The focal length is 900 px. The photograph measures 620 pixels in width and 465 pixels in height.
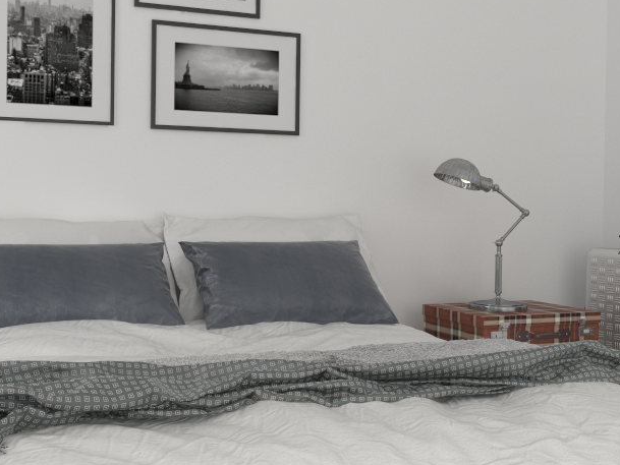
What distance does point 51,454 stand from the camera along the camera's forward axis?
1814 mm

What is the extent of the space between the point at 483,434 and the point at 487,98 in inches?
115

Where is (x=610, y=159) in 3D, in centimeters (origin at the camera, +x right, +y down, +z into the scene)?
(167, -41, 504)

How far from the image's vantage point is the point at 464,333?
4.07 m

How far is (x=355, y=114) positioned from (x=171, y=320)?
1.58 meters

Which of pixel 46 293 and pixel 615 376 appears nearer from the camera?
pixel 615 376

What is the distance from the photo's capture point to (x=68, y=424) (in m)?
2.06

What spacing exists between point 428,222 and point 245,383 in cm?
249

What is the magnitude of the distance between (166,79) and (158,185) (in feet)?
1.57

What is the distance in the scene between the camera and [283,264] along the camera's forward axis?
3.68m

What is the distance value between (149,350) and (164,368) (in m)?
0.64

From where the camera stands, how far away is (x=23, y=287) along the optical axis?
320 cm

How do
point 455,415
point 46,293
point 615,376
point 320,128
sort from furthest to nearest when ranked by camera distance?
point 320,128 > point 46,293 > point 615,376 > point 455,415

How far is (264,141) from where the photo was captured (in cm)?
425

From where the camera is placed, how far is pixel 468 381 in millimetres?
2525

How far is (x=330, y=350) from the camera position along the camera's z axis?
3001 mm

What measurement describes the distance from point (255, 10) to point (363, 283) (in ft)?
4.62

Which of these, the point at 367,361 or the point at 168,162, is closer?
the point at 367,361

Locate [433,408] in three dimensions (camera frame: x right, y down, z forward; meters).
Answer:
(0.31, 0.44, 2.27)

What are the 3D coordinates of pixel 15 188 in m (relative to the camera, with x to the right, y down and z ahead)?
(-1.24, -0.19, 3.80)

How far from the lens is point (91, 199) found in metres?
3.93

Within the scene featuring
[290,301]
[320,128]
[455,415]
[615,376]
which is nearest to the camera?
[455,415]

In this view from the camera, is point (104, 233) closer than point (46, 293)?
No
